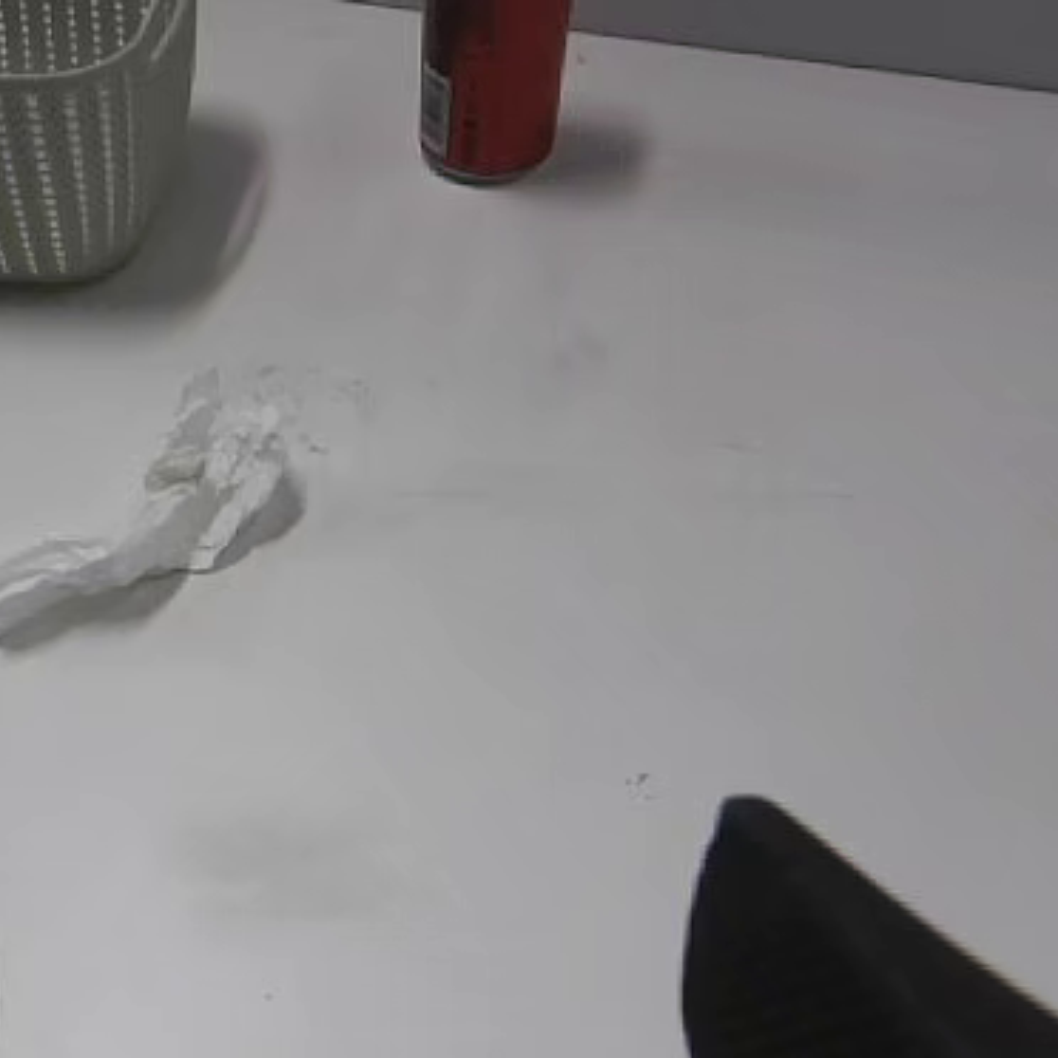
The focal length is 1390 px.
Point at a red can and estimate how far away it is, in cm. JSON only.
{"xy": [496, 55], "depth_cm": 52.6}
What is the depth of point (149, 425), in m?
0.479
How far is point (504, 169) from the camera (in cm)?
56.7
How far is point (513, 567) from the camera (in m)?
0.436
